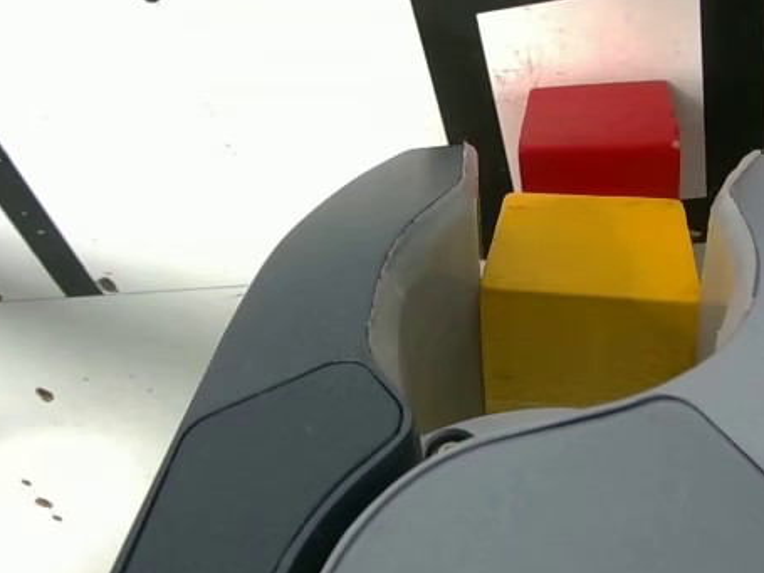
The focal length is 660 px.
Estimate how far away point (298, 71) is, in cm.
20.8
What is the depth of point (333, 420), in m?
0.07
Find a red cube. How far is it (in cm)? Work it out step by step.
Location: (603, 136)
Endpoints: (521, 139), (677, 139)
Apparent size = 677 - 521 = 156 px
Real size ~ 3.9 cm
Distance = focal length * real size / apparent size = 660 * 3.9 / 156 = 16.5 cm
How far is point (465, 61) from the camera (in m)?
0.20
